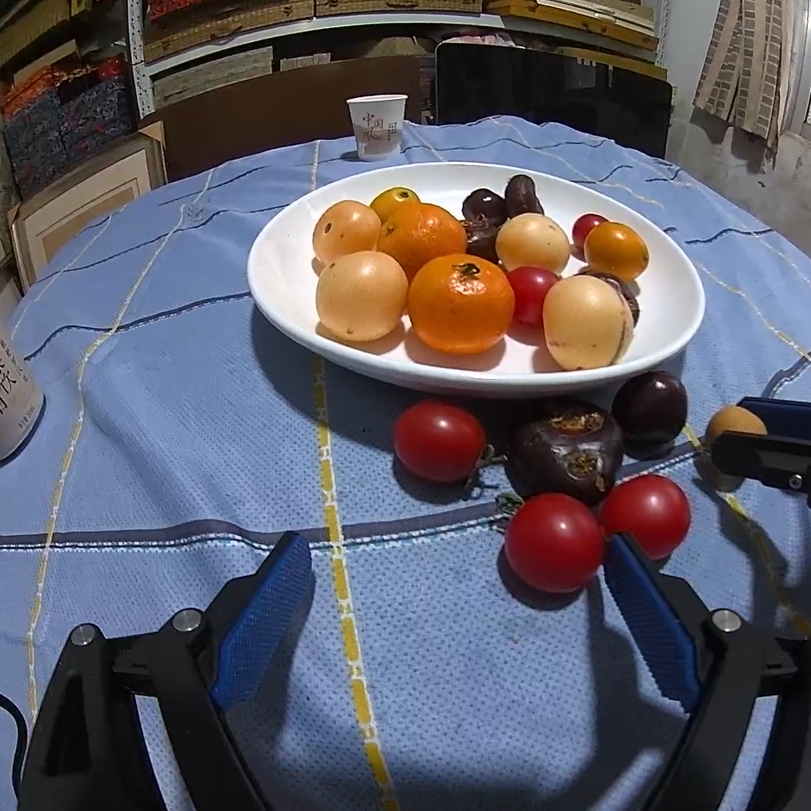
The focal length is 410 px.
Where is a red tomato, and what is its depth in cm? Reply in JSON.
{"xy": [552, 537], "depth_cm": 11.1}
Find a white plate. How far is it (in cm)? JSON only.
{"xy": [282, 279], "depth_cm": 19.2}
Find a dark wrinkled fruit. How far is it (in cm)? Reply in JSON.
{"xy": [570, 447], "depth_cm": 13.3}
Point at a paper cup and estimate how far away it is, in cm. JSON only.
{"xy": [375, 114], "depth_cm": 36.4}
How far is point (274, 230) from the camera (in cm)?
20.6
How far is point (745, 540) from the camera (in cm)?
13.2
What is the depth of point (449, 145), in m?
0.47
